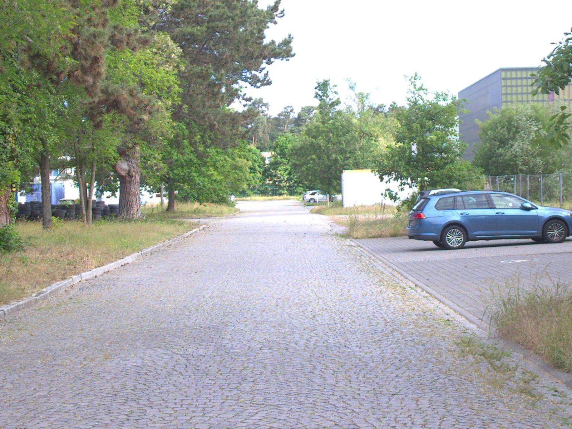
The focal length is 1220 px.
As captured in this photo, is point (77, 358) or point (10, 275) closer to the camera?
point (77, 358)

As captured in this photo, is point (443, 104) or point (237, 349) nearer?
point (237, 349)

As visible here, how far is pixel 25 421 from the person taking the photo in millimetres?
8163

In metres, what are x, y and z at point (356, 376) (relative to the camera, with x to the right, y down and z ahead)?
(0.57, 1.29, 9.83)

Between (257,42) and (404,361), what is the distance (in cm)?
3644

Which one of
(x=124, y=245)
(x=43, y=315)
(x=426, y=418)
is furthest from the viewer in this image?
(x=124, y=245)

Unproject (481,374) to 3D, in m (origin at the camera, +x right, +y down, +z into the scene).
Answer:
(1.59, 1.29, 10.02)

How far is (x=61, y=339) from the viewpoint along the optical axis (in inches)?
518

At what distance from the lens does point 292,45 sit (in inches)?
2188

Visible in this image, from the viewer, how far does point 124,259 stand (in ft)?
91.2

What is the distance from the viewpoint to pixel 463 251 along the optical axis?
29590mm

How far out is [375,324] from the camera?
14243 mm

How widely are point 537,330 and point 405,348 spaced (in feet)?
4.40

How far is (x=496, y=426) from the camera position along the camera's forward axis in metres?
7.76

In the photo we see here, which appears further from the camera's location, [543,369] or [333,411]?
[543,369]

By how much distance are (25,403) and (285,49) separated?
46.4 m

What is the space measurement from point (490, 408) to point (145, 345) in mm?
4644

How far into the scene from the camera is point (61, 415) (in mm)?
8355

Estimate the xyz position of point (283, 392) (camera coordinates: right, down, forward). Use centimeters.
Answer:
(-2, 132, 916)

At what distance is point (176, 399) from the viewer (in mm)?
8943

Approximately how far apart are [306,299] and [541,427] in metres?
9.56

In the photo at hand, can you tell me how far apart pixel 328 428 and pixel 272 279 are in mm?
13367

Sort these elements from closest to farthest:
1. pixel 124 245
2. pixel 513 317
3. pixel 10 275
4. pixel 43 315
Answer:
pixel 513 317, pixel 43 315, pixel 10 275, pixel 124 245
